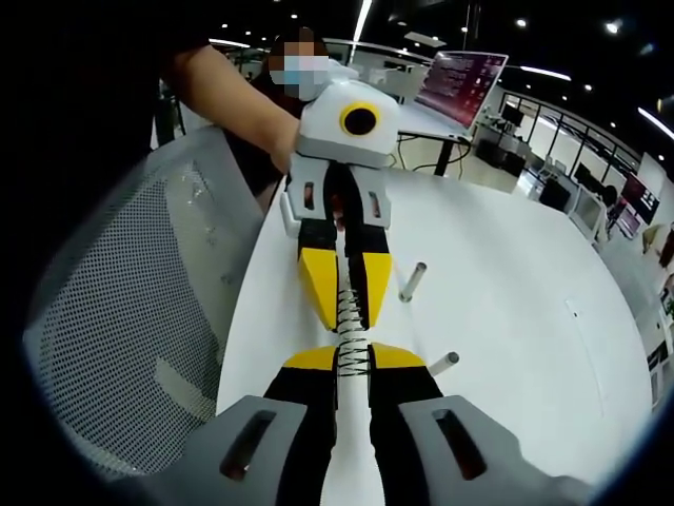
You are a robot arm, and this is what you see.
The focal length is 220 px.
From where the camera stands, is pixel (x=184, y=277) or pixel (x=296, y=212) closer? Answer in JSON. -> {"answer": "pixel (x=296, y=212)"}
Checking: how far is pixel (x=420, y=175) from my camera right now in millimetres? Answer in JSON. -> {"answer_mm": 567}
Of pixel (x=508, y=117) and pixel (x=432, y=197), which lies nearer to the camera? Answer in JSON. -> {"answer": "pixel (x=432, y=197)"}
